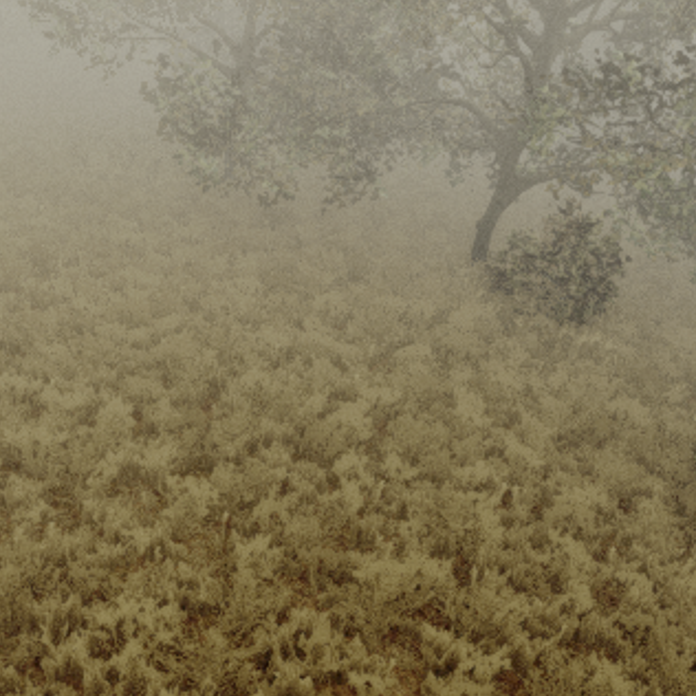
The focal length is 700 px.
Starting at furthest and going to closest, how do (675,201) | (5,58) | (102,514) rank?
1. (5,58)
2. (675,201)
3. (102,514)

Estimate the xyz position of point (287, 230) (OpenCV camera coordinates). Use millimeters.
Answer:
(-1549, -2983, 17963)

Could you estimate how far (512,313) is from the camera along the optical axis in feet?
49.0

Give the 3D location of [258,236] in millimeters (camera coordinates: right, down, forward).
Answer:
(-2172, -2685, 17122)

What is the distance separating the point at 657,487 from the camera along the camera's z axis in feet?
30.5

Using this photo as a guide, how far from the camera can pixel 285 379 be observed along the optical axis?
10.5 metres

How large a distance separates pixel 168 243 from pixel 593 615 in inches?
458

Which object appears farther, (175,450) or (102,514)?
(175,450)

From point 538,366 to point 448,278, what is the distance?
4001 millimetres

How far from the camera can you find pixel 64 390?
29.6ft

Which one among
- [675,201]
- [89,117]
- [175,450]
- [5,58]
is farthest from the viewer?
[5,58]

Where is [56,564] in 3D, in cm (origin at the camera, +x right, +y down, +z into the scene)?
(-272, 203, 650)

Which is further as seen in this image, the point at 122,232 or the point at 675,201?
the point at 675,201

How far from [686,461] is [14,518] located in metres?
8.91

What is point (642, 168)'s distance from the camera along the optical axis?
12051 millimetres

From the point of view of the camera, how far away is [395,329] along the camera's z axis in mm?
12934

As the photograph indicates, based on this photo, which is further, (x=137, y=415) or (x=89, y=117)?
(x=89, y=117)

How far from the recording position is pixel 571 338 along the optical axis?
577 inches

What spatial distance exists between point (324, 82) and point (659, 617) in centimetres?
1410

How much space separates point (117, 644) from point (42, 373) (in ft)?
15.9

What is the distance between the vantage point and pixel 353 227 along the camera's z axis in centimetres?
1916

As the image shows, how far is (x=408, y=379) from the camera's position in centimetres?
1138
